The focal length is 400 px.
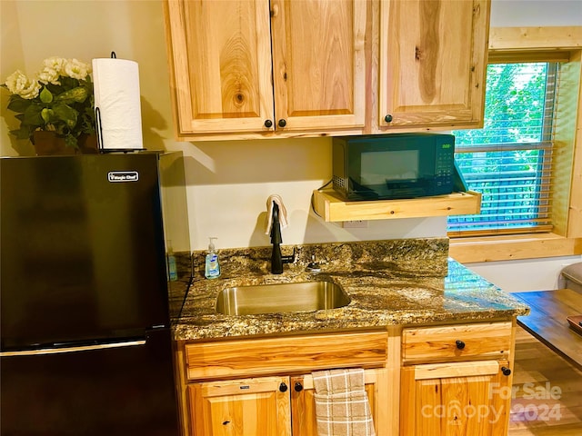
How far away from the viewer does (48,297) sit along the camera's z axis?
1.35m

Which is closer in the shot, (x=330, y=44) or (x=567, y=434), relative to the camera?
(x=330, y=44)

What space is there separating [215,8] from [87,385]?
1.47 meters

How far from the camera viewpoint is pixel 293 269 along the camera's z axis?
2072mm

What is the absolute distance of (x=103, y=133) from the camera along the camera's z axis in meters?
1.44

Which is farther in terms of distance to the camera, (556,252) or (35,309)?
(556,252)

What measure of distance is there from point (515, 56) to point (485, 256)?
151 cm

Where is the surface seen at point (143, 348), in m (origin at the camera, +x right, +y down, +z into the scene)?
(-0.52, 0.46, 1.42)

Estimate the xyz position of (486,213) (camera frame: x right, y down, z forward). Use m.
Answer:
(1.59, -0.03, 3.28)

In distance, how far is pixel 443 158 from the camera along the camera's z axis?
5.75 ft

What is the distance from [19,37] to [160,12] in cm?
64

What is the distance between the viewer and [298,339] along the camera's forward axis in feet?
5.03

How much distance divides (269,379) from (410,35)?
148 cm

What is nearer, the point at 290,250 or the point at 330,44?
the point at 330,44

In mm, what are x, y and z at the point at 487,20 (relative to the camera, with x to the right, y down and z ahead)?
(811, -815, 1664)

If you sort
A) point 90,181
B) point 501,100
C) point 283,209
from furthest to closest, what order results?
point 501,100, point 283,209, point 90,181

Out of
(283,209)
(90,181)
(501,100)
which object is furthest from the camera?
(501,100)

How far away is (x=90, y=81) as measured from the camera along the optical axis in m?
1.65

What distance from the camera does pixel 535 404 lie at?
7.75 ft

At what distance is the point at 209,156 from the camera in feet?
6.62

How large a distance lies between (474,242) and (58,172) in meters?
2.92

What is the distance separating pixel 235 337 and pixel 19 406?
0.76m

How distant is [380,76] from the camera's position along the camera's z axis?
167 centimetres
